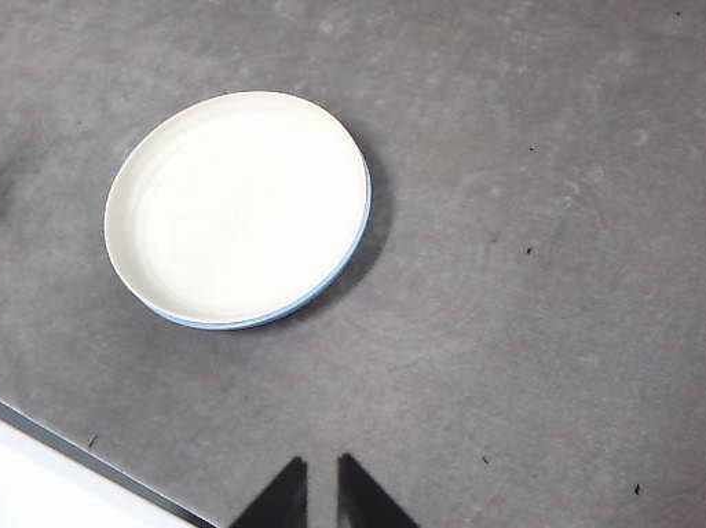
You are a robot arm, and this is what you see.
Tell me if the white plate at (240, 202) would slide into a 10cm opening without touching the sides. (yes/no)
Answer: no
